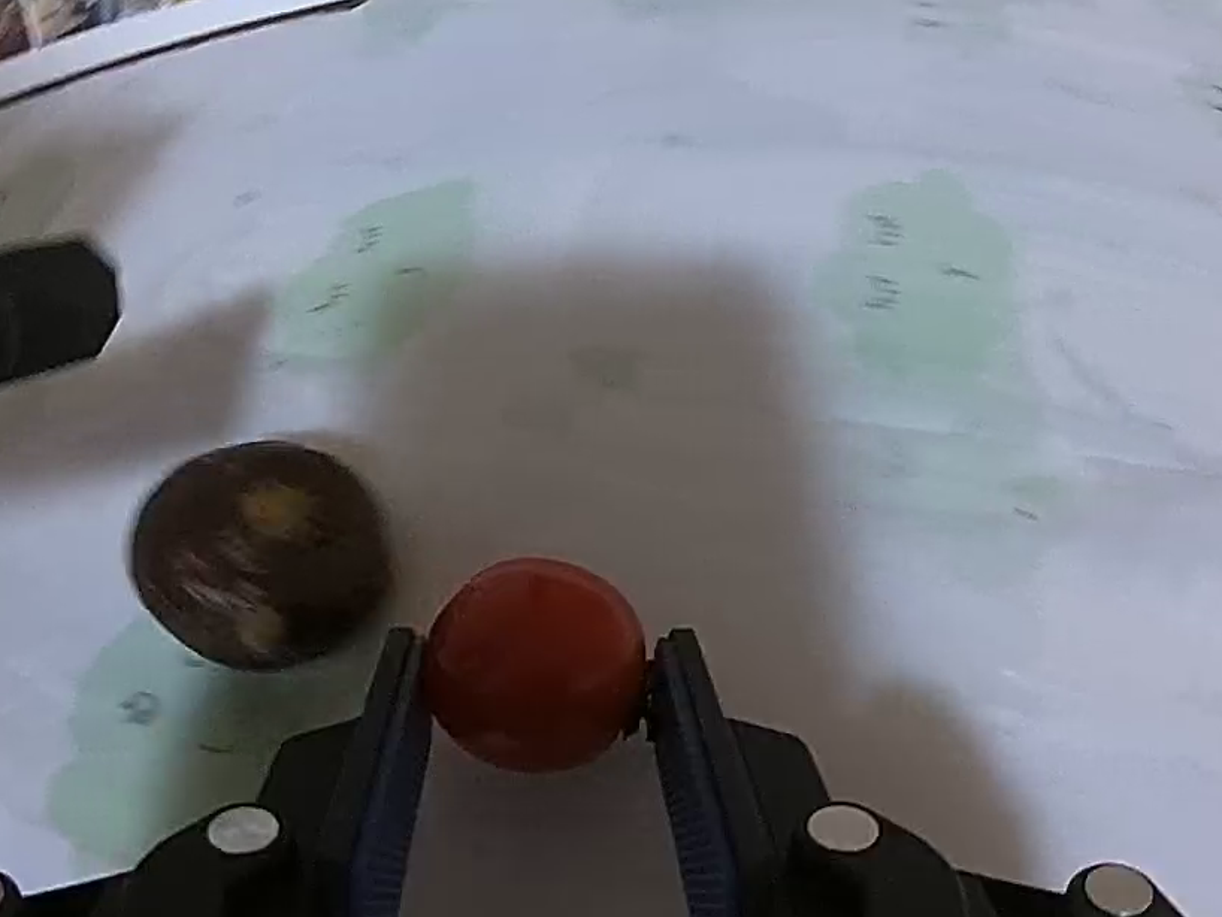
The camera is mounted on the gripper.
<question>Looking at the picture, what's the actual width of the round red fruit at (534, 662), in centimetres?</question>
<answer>Approx. 2.7 cm</answer>
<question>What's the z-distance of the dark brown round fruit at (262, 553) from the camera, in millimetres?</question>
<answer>Approx. 129 mm</answer>
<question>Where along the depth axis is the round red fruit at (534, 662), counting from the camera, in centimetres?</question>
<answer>Approx. 10.5 cm</answer>
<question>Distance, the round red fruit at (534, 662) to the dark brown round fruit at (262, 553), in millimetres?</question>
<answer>Approx. 47 mm</answer>
